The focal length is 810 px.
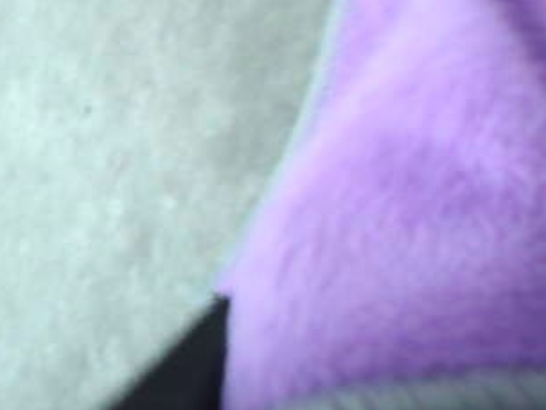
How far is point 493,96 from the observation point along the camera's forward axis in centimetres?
11.1

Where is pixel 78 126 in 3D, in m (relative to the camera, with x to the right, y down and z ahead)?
(-0.080, -0.032, 0.333)

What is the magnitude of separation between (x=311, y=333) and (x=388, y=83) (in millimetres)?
52

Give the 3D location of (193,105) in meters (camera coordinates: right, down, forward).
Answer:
(-0.026, -0.033, 0.266)

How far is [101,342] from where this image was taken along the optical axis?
29.4 cm

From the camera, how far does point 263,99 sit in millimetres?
236

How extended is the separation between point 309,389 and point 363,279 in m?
0.014

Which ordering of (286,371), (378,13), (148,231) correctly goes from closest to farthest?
1. (286,371)
2. (378,13)
3. (148,231)

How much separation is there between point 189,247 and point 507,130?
165 mm

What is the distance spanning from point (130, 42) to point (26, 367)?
14.0 cm

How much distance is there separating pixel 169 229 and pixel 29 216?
0.381 feet

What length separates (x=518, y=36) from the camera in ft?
0.418

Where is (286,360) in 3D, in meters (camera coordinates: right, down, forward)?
(0.001, 0.016, 0.087)

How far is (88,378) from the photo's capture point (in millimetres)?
298

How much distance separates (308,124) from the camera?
21.5 centimetres

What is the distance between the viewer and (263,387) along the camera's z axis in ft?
0.282

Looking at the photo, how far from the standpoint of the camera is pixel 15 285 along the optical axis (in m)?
0.362

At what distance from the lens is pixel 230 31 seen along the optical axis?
0.833 feet

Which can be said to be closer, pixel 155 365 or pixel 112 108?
pixel 155 365

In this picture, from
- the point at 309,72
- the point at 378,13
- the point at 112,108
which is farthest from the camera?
the point at 112,108

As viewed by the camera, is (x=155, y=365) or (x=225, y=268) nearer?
(x=155, y=365)

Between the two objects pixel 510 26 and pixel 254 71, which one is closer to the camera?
pixel 510 26
